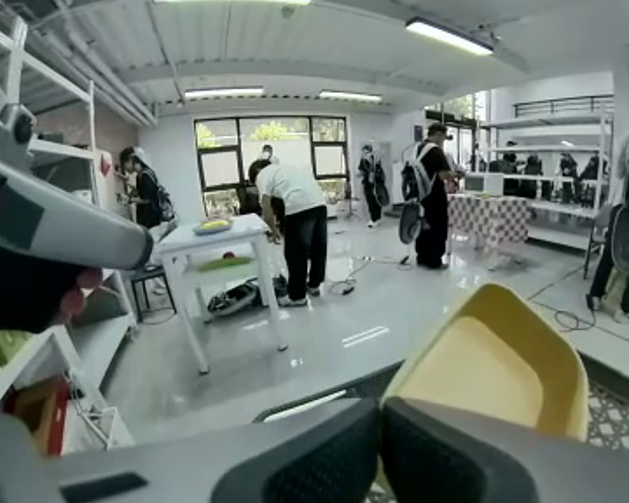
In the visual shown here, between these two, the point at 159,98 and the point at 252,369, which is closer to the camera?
the point at 252,369

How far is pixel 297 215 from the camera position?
80.79 inches

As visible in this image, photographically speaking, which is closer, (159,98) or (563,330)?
(563,330)

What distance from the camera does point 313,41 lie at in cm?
304.7

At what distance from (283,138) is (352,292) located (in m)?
4.303

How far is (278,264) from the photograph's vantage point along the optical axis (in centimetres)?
339.8

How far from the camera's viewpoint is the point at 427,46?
294.3 cm

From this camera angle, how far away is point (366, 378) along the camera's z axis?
0.448 m

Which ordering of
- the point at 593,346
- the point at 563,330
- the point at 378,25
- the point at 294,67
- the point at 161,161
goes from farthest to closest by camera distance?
the point at 161,161 → the point at 294,67 → the point at 378,25 → the point at 563,330 → the point at 593,346

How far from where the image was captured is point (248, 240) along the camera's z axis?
143.3cm

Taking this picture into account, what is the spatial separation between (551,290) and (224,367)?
2.647m

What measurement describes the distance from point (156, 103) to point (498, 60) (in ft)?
18.611

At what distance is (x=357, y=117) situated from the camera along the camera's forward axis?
5.345m

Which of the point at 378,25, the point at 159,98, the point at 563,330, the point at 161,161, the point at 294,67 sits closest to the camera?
the point at 563,330

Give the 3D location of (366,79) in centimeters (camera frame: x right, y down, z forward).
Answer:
(74.5, -294.0, 403.6)

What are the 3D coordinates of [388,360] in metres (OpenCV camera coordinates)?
(0.408, 0.630, 1.393)

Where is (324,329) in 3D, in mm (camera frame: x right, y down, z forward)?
(57, 548, 1829)

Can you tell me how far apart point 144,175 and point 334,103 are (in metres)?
4.176

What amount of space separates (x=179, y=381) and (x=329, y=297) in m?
1.320

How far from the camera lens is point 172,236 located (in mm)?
1578

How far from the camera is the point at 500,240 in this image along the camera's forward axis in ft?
7.251

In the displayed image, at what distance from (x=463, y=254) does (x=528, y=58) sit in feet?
10.431

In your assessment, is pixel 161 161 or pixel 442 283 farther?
pixel 161 161
